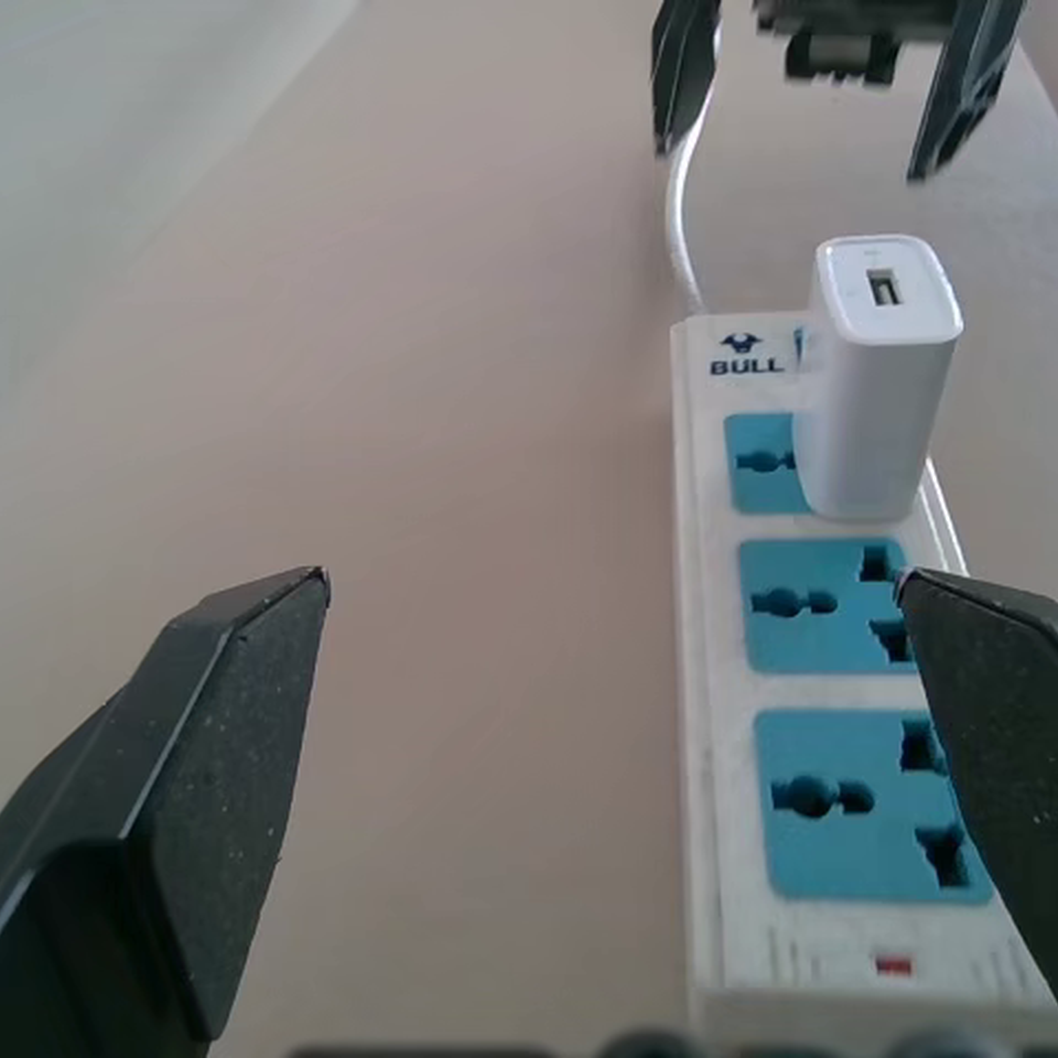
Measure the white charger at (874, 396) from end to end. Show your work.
True span: about 5.6 cm
Opposite edges: (858, 519), (896, 237)
Span in pixels = sqrt((896 - 858)^2 + (519 - 237)^2) = 285 px
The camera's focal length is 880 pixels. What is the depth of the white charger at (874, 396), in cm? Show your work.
Depth = focal length * true span / span in pixels = 880 * 5.6 / 285 = 17.3 cm
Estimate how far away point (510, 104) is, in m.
0.44
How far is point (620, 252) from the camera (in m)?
0.33
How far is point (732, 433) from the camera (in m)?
0.20
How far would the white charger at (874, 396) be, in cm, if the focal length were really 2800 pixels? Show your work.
Depth = focal length * true span / span in pixels = 2800 * 5.6 / 285 = 55.0 cm
